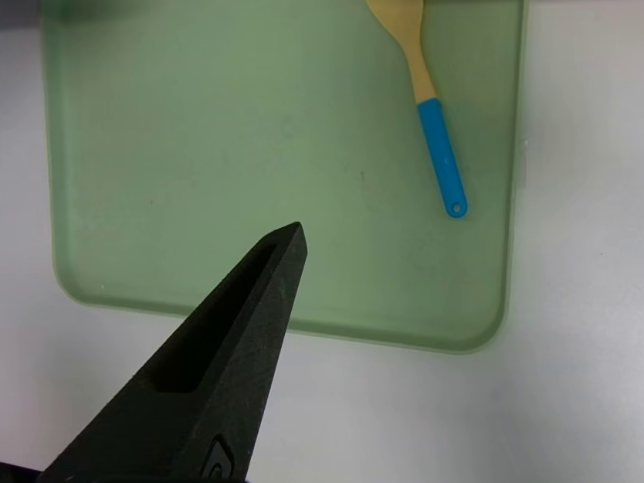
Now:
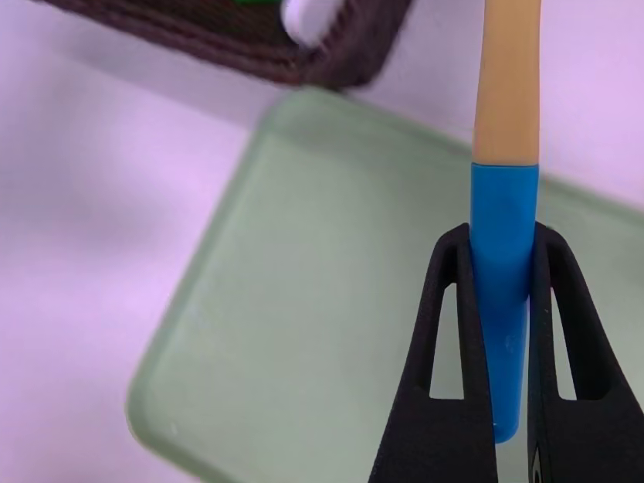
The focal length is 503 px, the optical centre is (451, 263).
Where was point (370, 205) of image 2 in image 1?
[155, 42]
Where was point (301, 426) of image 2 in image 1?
[182, 241]
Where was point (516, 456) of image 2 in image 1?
[280, 162]
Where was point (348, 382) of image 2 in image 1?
[199, 192]
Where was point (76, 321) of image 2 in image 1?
[2, 241]
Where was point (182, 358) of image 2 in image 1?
[83, 232]
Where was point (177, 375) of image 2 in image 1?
[86, 246]
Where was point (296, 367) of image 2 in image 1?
[159, 199]
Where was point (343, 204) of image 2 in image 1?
[136, 52]
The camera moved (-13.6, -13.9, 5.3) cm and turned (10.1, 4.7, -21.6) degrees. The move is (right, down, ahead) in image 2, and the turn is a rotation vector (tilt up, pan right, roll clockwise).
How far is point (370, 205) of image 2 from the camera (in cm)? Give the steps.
In image 1: (155, 42)
Lens distortion: small
Corrected for the turn = (155, 42) rotated by (-10.1, -4.7, 21.6) degrees = (208, 37)
Parallax in y = 37 - 205 = -168 px
Pixels from centre = 37 - 263 = -226 px
Depth = (focal length * move down - pixels from centre * move ahead) / parallax = (503 * (-13.9) - (-226) * 5.3) / (-168) = (-6991.7 - (-1197.8)) / (-168) = -5793.9 / (-168) = 34.5 cm
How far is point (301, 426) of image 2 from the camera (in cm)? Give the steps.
In image 1: (182, 241)
Lens distortion: small
Corrected for the turn = (182, 241) rotated by (-10.1, -4.7, 21.6) degrees = (142, 219)
Parallax in y = 219 - 426 = -207 px
Pixels from centre = 219 - 263 = -44 px
Depth = (focal length * move down - pixels from centre * move ahead) / parallax = (503 * (-13.9) - (-44) * 5.3) / (-207) = (-6991.7 - (-233.2)) / (-207) = -6758.5 / (-207) = 32.6 cm
